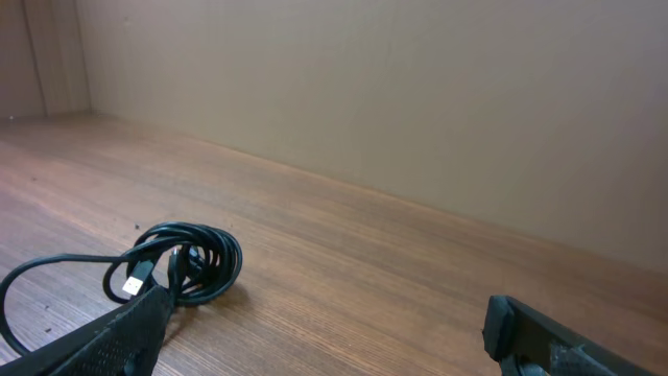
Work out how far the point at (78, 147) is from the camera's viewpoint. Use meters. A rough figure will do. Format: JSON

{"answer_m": 0.67}

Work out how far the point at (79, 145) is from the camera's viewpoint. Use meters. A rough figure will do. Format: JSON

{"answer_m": 0.69}

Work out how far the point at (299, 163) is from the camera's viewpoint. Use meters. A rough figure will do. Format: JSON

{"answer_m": 0.72}

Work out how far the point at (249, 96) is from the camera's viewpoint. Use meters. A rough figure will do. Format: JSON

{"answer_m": 0.72}

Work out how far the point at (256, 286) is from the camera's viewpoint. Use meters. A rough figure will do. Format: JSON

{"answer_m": 0.38}

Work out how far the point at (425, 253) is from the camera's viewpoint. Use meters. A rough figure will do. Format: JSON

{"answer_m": 0.48}

